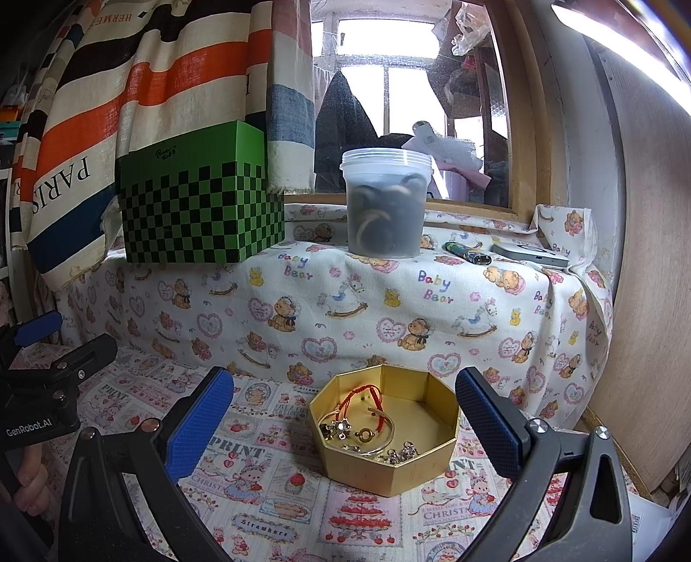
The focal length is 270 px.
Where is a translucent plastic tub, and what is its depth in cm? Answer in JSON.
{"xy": [387, 182], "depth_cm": 22.5}
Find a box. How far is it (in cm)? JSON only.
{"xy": [421, 404], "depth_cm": 24.1}
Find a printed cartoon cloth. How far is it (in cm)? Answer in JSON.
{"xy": [258, 488], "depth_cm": 14.6}
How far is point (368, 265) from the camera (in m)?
0.234
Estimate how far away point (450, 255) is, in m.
0.277
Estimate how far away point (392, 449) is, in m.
0.189
